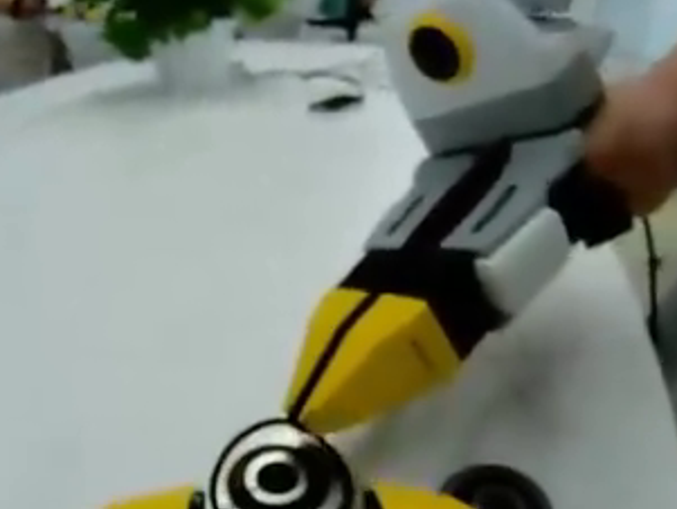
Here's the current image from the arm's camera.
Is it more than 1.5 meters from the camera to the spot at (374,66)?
no
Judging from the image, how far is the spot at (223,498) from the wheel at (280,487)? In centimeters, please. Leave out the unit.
1.7
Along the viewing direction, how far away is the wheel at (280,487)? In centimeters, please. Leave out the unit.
13.1
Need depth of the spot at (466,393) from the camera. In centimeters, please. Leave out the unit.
19.8
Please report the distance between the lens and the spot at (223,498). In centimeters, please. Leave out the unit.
12.5
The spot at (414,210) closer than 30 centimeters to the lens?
yes
